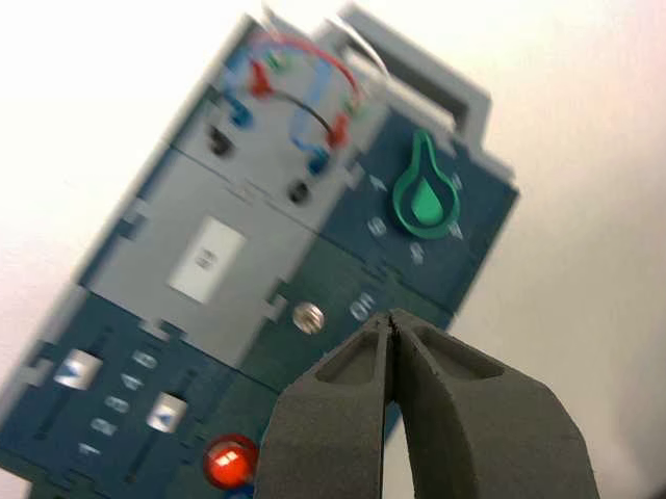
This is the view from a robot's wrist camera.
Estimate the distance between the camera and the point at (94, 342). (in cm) 27.6
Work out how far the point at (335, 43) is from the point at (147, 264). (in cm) 18.7
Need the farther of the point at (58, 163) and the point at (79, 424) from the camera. point at (58, 163)
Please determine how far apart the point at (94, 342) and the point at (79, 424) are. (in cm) 4.9
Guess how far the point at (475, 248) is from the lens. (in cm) 30.6
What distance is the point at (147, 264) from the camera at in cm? 28.2
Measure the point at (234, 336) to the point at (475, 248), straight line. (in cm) 16.9
